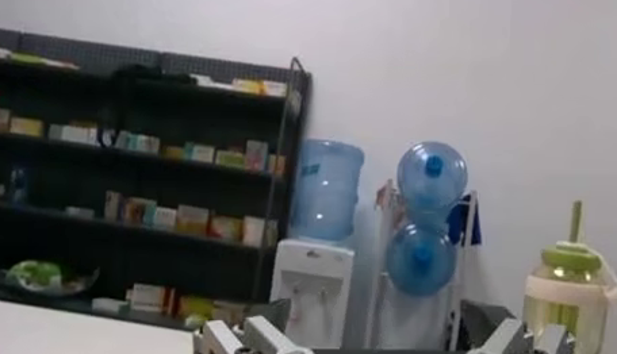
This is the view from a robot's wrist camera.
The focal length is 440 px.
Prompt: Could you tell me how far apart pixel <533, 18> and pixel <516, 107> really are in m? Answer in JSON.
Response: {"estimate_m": 0.43}

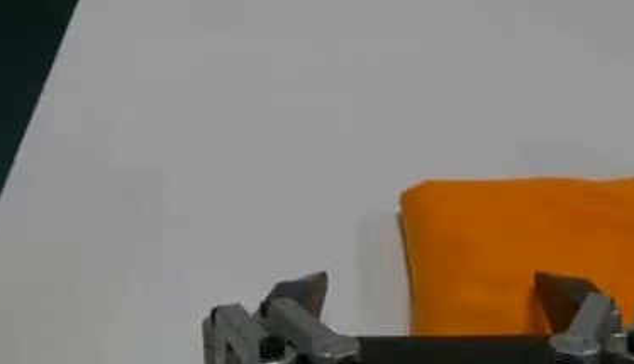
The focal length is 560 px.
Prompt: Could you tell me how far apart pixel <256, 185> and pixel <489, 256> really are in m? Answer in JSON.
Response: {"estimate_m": 0.13}

